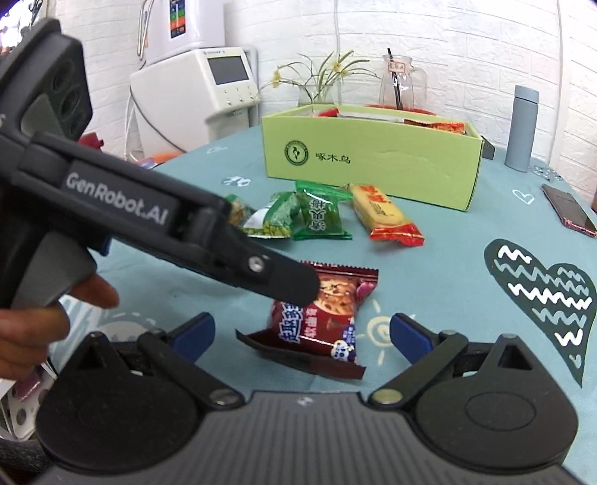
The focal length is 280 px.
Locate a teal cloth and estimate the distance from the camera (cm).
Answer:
[429, 261], 22.5 cm

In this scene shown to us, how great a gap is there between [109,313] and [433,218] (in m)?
0.332

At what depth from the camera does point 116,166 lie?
0.059 metres

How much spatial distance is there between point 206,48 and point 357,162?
71.9 cm

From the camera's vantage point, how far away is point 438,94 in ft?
2.067

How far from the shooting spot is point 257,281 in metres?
0.098

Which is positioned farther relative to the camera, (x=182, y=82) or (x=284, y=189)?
(x=182, y=82)

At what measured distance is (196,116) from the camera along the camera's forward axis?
73.9cm

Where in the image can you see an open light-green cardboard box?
(369,156)

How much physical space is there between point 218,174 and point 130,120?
84.9cm

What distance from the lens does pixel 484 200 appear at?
1.065 ft

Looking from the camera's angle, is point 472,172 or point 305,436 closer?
point 305,436

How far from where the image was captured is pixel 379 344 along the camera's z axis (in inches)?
6.38

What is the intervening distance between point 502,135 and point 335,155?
0.616 meters

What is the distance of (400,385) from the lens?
0.201ft

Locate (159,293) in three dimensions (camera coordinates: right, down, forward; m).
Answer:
(-0.124, 0.037, 0.205)

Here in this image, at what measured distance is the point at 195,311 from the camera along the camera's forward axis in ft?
0.622

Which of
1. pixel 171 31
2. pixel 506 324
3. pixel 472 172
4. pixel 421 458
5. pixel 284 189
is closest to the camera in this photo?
pixel 421 458

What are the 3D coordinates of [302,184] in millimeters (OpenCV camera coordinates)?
(-5, -60, 256)
